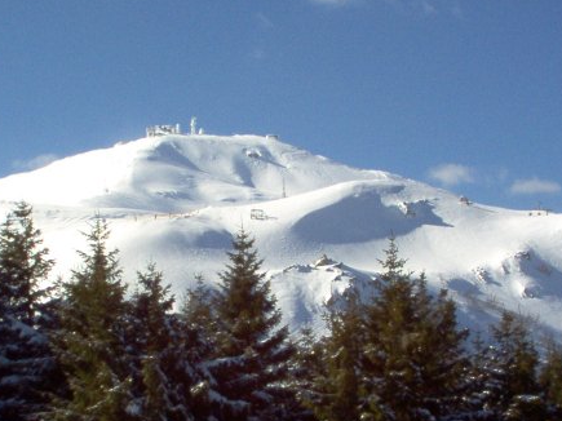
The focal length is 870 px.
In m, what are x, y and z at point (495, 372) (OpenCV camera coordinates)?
(5.42, 4.12, 21.91)

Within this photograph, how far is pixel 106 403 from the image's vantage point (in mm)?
17677

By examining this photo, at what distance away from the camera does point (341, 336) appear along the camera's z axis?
1862 centimetres

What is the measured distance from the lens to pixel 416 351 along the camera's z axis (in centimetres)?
1851

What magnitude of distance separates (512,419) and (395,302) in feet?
13.5

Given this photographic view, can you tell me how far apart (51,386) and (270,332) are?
6.45 meters

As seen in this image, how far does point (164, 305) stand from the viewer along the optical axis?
796 inches

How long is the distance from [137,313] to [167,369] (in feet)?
5.24

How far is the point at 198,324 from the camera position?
929 inches

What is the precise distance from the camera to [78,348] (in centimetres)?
1901

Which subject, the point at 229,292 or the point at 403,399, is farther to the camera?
the point at 229,292

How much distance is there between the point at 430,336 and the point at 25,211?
1631 cm

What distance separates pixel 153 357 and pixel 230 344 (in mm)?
4813

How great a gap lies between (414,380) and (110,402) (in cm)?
641

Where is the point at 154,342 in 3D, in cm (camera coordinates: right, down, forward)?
(-290, 305, 1963)

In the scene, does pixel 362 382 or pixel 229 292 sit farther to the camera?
pixel 229 292

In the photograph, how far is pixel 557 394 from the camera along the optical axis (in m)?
21.1

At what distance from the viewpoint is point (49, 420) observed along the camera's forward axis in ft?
61.2

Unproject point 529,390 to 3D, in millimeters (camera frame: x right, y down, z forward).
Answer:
(6173, 4513, 21575)

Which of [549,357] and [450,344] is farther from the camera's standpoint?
[549,357]

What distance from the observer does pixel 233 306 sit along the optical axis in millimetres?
24232
